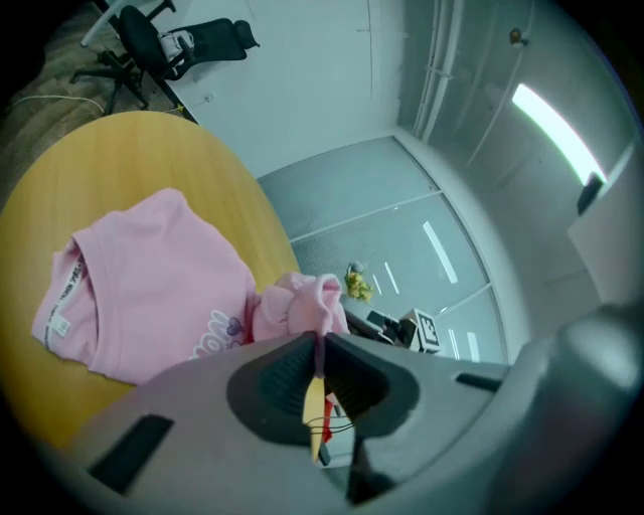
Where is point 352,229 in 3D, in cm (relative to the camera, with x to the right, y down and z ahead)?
(30.2, -25.1, 137.7)

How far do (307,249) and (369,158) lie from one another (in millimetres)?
1371

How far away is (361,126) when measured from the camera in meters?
1.59

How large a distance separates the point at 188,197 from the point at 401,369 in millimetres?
333

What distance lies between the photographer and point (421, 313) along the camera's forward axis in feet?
0.68

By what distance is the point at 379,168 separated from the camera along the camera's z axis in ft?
5.08

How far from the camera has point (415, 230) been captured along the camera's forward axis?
1275 mm

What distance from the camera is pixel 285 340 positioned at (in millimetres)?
90

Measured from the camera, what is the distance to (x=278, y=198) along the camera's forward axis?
1.64 meters

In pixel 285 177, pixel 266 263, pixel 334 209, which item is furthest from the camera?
pixel 285 177

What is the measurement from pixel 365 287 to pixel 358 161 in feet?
5.29

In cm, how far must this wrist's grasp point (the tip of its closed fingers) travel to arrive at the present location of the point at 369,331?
9.6

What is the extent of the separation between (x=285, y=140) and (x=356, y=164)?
0.90 meters

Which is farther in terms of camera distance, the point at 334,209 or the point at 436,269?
the point at 334,209

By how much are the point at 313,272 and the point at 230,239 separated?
104.3 centimetres

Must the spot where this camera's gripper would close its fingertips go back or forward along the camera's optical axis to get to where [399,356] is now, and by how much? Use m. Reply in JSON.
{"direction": "back", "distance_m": 0.047}

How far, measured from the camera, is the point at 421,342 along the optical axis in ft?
0.54

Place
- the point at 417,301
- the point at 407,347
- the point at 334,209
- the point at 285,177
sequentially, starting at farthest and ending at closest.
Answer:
the point at 285,177
the point at 334,209
the point at 417,301
the point at 407,347

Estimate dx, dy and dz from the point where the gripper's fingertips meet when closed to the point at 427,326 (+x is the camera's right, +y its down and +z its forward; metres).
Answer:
(0.157, 0.054, 0.083)

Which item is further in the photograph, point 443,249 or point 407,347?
point 443,249

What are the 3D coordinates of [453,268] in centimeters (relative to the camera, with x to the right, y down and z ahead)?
(121.0, 10.3, 111.6)

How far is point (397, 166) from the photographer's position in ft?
5.00

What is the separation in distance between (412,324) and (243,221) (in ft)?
1.43

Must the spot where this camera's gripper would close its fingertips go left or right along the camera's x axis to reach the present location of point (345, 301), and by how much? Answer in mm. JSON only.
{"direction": "right", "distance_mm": 25}

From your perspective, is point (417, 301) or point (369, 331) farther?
point (417, 301)

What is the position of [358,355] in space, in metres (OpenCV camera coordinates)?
(0.020, 0.052, 0.071)

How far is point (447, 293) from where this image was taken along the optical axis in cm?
106.8
